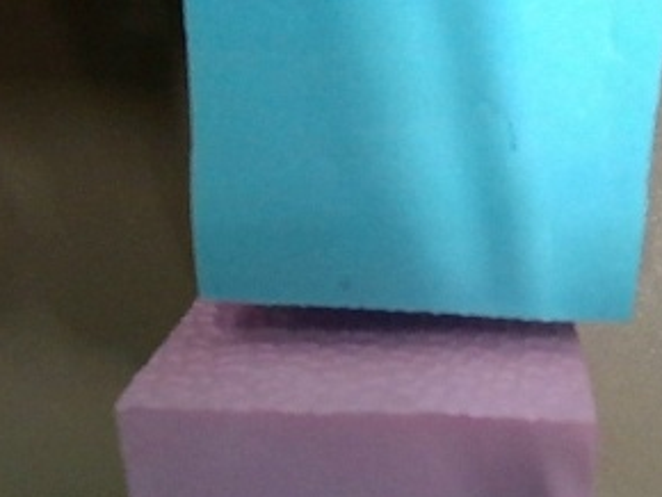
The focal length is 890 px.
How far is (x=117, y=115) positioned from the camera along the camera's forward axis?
0.568 feet

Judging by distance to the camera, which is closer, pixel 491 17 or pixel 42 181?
pixel 491 17

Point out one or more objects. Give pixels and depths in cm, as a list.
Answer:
- light blue block [423, 71]: 10.5 cm

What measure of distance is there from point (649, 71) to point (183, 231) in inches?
4.11

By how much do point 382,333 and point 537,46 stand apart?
1.83 inches

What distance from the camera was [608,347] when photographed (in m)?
0.177

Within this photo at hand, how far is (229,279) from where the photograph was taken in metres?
0.118

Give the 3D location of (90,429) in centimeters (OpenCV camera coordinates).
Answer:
(-5.2, 4.0, 20.0)

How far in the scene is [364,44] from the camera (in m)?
0.105

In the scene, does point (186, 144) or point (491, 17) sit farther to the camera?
point (186, 144)

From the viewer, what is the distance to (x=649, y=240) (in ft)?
0.549

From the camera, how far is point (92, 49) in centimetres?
16.9

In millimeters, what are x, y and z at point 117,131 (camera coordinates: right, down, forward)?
(-40, -22, 174)

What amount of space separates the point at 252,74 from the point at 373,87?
0.048ft

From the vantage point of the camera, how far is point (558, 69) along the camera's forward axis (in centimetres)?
10.3

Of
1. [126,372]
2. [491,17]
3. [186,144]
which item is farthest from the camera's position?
[126,372]

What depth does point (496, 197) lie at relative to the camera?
109 mm

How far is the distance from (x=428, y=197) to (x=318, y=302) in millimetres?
20
